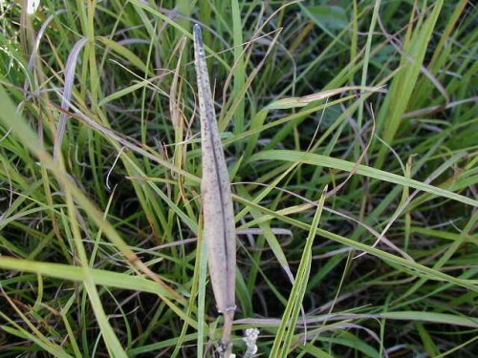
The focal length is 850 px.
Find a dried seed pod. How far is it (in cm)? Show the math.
Position in the image: (217, 197)
Edge pixels: (197, 25), (228, 343)
Apparent size = sqrt((228 - 197)^2 + (343 - 25)^2) = 320 px
Physical size ≈ 11.8 cm
Distance = focal length * physical size / apparent size = 850 * 11.8 / 320 = 31.3 cm
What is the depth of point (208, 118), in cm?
29.7
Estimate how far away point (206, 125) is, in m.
0.298
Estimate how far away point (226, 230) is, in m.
0.318
